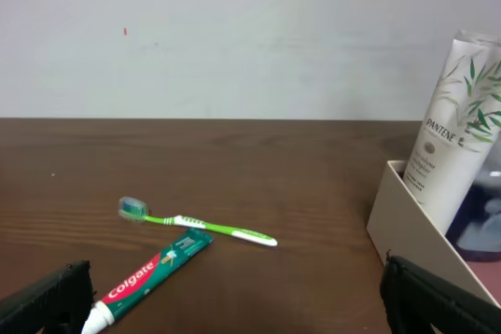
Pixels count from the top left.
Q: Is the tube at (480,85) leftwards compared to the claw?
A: nope
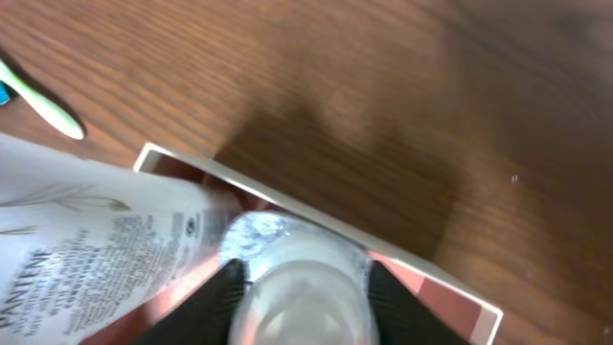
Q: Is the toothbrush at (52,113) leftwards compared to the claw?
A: yep
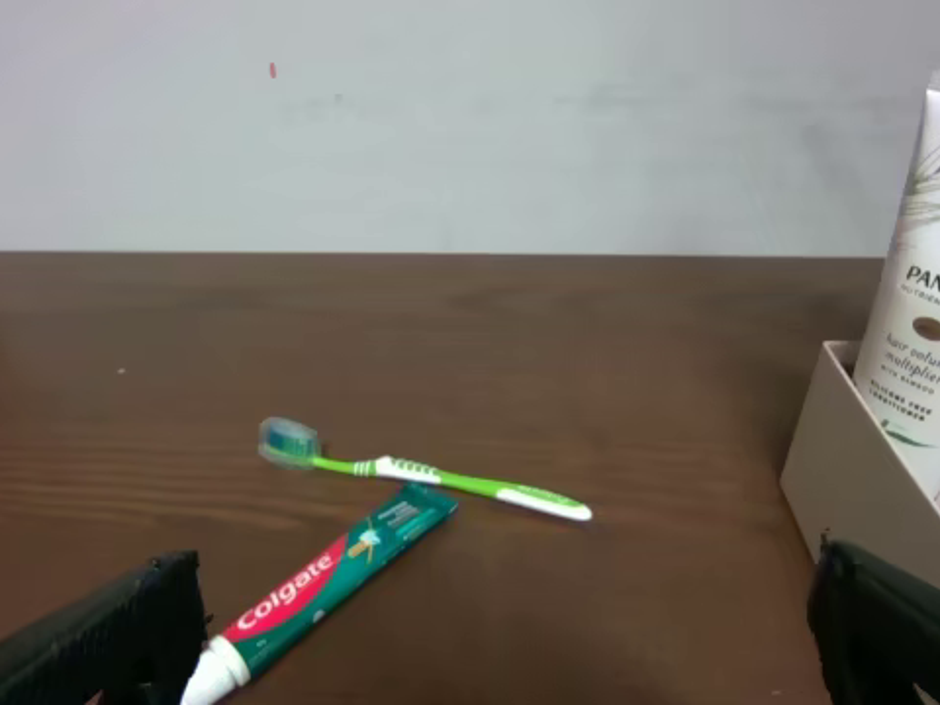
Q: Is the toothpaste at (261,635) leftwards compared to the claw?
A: yep
